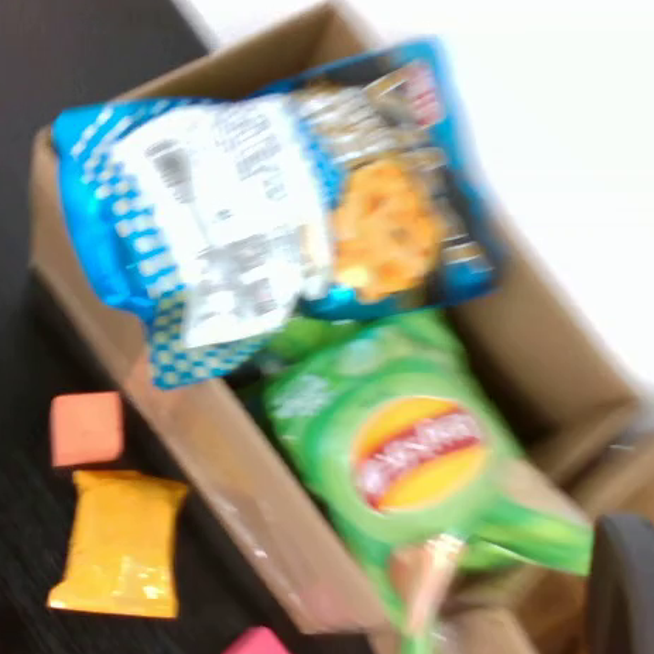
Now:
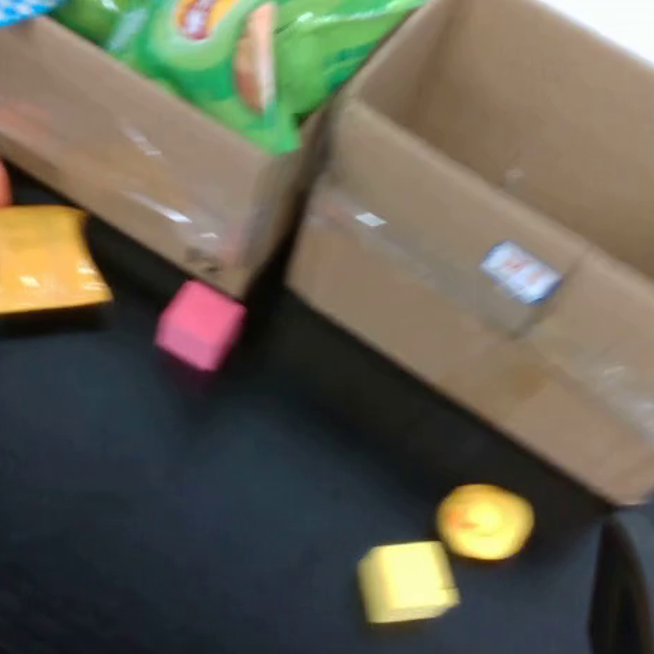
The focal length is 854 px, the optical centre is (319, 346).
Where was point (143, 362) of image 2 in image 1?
out of view
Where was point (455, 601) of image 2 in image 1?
out of view
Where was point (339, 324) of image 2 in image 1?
out of view
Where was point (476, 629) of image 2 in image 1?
out of view
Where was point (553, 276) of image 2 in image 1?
out of view
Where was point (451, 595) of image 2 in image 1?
out of view
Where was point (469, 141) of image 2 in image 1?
hidden
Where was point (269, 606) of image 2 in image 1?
out of view
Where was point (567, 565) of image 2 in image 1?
out of view
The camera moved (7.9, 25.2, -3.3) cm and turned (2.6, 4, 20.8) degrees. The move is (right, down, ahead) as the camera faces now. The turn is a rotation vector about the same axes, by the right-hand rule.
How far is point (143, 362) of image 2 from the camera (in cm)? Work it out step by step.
In image 1: out of view, so can't triangulate
Estimated depth ≈ 55.1 cm
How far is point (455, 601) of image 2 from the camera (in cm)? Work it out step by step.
In image 1: out of view, so can't triangulate
Estimated depth ≈ 51.1 cm
